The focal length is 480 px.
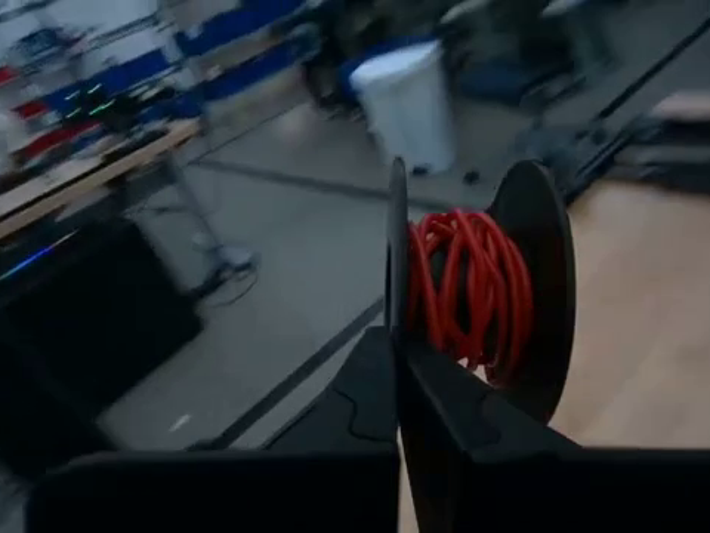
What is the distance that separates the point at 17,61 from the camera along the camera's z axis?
413.0 centimetres

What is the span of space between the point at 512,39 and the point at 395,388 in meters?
2.524

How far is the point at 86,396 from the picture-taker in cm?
180.1

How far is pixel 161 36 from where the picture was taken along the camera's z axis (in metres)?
4.646

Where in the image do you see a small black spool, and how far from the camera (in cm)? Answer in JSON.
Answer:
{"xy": [509, 289], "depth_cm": 12.4}

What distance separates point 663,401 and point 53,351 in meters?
1.897

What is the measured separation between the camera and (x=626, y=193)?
1.797 feet

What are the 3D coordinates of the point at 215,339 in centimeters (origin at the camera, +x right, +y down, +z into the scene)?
(-59.5, 31.2, 203.3)

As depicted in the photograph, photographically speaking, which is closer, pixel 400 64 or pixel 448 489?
pixel 448 489

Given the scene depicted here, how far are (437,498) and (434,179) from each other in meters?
2.533

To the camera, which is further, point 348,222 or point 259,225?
point 259,225

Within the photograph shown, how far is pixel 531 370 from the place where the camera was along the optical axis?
0.400 feet

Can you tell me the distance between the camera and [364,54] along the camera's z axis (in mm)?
3379

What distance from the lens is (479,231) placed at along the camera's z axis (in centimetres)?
13.3

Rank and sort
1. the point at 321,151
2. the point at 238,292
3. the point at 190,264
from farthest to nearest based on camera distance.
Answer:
the point at 321,151 > the point at 190,264 > the point at 238,292

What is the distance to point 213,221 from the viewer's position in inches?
125.20

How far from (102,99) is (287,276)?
4.296 ft

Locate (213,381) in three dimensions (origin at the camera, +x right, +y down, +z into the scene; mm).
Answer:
(-536, 435, 1809)
